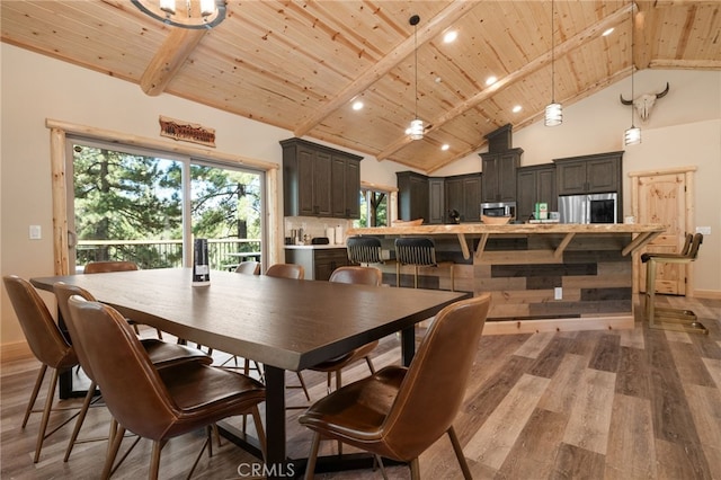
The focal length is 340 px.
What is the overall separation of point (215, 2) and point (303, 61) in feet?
7.18

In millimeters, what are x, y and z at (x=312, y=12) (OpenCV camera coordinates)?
(-478, -2264, 3432)

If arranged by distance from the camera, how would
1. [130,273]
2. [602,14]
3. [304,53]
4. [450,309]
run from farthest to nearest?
[602,14]
[304,53]
[130,273]
[450,309]

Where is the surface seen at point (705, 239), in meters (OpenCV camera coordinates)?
(5.48, -0.01, 5.46)

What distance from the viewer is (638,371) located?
8.55 ft

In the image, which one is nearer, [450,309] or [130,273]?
[450,309]

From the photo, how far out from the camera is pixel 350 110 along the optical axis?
5289mm

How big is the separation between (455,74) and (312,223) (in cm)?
317

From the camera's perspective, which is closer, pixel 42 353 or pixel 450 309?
pixel 450 309

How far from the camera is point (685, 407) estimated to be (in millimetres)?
2061

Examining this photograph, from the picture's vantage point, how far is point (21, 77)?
2.95 m

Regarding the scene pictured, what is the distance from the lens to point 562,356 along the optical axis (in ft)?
9.63

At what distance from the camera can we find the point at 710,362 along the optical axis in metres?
2.74

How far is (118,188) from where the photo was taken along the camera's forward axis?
3721mm

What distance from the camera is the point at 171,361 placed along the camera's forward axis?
154cm

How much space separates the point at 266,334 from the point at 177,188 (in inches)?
152

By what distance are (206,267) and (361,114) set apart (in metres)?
4.20

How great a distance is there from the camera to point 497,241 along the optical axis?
3590 mm

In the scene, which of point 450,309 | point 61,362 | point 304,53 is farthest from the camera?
point 304,53

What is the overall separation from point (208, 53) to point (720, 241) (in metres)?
7.64

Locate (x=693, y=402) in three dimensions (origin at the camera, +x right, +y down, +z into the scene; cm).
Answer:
(205, 100, 212)

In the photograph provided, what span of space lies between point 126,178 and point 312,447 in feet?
12.6

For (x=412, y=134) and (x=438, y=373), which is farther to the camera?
(x=412, y=134)
